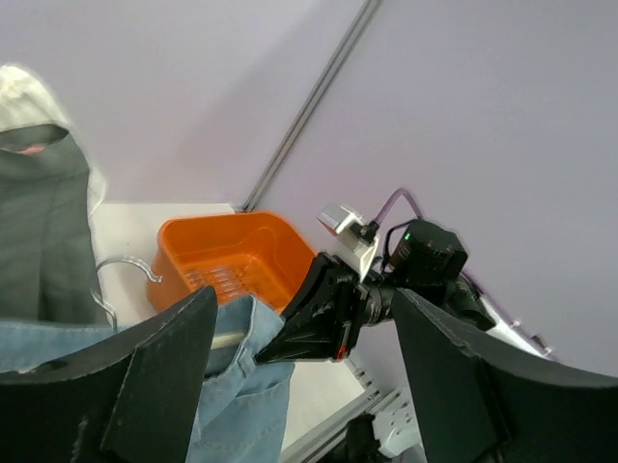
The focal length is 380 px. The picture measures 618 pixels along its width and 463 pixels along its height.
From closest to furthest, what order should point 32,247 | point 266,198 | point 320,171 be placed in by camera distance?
1. point 32,247
2. point 320,171
3. point 266,198

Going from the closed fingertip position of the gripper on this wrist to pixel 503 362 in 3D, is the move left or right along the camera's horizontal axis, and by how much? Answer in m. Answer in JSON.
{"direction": "right", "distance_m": 0.037}

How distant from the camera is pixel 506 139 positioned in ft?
2.582

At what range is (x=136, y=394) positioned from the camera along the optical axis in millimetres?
80

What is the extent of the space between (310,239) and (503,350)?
106.3 cm

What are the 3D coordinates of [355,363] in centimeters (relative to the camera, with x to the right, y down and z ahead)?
(12.5, 35.5, 103.8)

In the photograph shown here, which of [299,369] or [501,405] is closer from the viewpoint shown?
[501,405]

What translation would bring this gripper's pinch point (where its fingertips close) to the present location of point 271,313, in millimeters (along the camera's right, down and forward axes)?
(-37, 60, 233)

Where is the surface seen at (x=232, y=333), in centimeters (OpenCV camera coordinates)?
(-7.5, 9.4, 35.9)

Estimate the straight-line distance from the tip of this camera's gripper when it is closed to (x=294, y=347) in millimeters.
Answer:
261

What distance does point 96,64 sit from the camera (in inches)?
27.35

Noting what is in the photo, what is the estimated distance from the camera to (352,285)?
1.234 ft

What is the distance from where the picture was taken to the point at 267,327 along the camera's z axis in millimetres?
373

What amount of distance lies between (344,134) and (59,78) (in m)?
0.654

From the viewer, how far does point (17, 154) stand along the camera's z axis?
1.007 ft

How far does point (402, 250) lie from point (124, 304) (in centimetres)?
61.0

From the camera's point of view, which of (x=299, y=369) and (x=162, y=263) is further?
(x=299, y=369)

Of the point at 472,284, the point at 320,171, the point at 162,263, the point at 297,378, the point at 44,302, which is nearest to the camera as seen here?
the point at 44,302

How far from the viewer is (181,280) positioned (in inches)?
27.47

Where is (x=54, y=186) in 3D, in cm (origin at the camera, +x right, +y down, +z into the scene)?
(-24.6, -4.7, 35.8)

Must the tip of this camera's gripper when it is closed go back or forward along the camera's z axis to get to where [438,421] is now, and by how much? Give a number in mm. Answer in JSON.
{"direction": "back", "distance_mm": 50}

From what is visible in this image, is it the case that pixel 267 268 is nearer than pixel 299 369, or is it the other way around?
pixel 299 369

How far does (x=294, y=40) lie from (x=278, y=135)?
0.982ft

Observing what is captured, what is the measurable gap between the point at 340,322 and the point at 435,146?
633mm

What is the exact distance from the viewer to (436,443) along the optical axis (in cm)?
10.0

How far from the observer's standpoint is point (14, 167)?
314 millimetres

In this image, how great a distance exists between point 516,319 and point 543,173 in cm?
31.5
